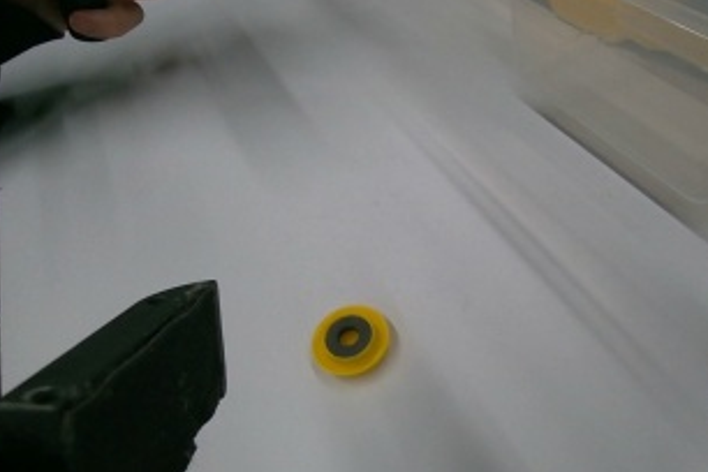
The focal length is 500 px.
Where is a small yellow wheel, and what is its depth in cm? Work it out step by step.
Position in the image: (352, 334)
Opposite edges: (313, 341), (389, 341)
Size in the image = 389 - 313 = 76 px
True size ≈ 3.0 cm
Depth = focal length · true size / size in the image = 500 · 3.0 / 76 = 19.7 cm
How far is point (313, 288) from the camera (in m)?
0.214
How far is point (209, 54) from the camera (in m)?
0.352
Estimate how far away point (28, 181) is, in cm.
29.3
